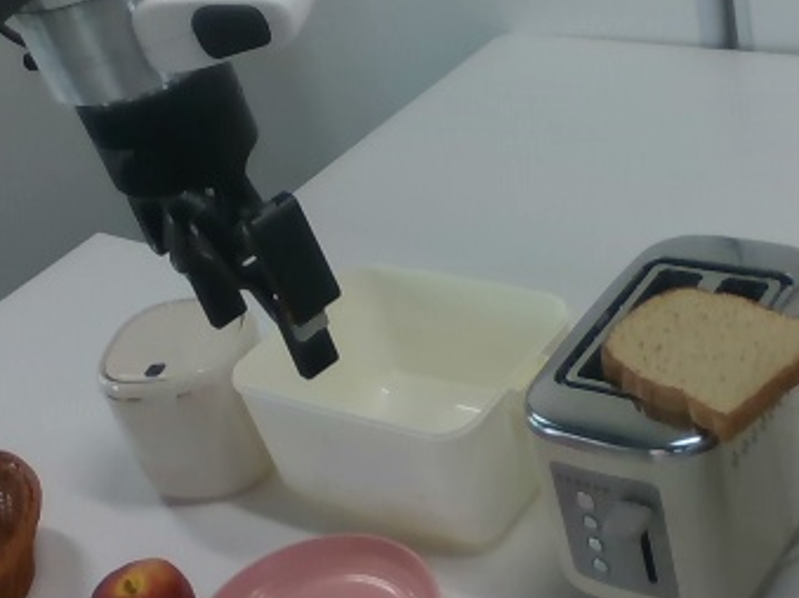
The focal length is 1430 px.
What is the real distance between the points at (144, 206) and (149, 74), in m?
0.140
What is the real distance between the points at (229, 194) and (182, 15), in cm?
9.3
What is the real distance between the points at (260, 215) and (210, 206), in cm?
3.5
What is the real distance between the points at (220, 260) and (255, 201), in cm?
3.9
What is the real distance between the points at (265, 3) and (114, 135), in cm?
9.8
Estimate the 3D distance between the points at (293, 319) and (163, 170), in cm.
9.1
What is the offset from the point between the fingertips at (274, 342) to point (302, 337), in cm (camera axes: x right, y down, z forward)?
2.1, -0.4, -6.0
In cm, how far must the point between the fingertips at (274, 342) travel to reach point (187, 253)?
6.5
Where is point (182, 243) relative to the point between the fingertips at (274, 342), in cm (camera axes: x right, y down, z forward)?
-4.4, -5.1, -2.5
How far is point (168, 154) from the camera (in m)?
0.651
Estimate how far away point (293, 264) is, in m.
0.663
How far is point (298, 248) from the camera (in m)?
0.663
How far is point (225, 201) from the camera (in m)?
0.670
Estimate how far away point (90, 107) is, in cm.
66.7
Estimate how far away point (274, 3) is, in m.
0.611
